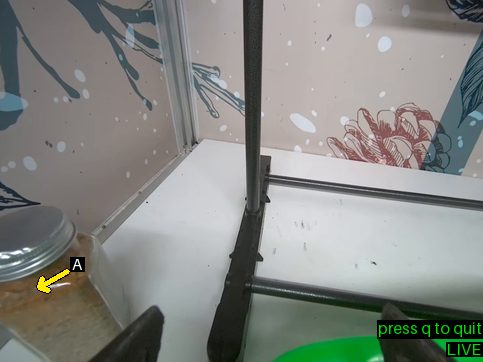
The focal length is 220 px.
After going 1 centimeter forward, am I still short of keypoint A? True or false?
True.
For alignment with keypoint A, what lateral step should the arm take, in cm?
Probably 13.0 centimeters to the left.
